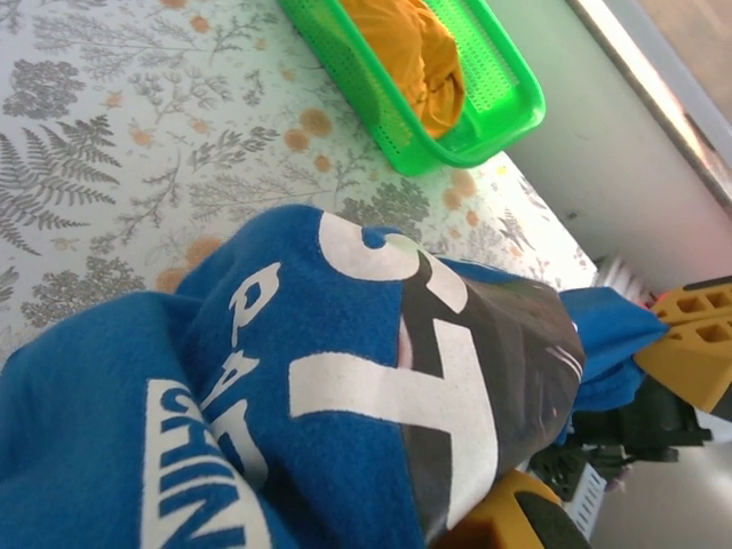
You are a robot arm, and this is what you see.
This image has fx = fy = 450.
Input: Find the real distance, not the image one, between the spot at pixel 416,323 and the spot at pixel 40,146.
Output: 42.7 cm
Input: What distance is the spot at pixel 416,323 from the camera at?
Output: 7.5 cm
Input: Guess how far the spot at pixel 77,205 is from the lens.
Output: 37.6 cm
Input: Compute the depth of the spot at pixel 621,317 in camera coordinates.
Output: 19.0 cm
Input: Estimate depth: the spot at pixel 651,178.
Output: 71.9 cm
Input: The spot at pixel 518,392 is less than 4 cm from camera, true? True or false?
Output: false
